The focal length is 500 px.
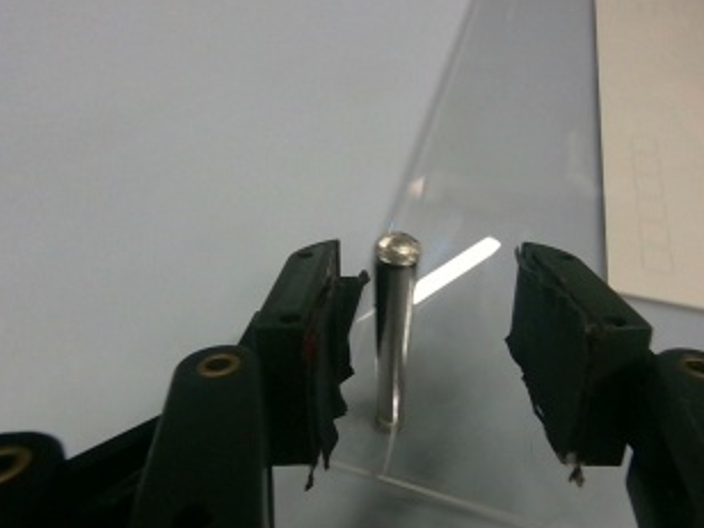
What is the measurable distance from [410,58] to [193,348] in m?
0.145

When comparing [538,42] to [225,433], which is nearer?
[225,433]

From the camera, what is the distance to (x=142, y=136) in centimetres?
18.4

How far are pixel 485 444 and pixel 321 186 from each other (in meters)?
0.095

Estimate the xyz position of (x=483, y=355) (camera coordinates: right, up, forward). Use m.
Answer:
(0.035, -0.024, 0.129)

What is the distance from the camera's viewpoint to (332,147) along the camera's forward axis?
177 mm

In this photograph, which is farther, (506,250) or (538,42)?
(538,42)

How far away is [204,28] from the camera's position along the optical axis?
0.224 meters

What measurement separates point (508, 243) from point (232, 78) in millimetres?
129

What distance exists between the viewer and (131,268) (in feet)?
0.494

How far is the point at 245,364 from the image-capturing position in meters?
0.070

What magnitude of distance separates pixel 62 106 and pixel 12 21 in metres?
0.072

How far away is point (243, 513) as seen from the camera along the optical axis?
0.047 meters

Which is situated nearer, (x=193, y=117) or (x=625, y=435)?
(x=625, y=435)

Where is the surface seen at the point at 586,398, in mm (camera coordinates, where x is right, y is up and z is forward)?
(35, -20, 71)

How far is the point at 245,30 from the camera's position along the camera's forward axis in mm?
222

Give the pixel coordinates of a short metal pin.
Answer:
[396, 330]

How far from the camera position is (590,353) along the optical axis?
69 mm
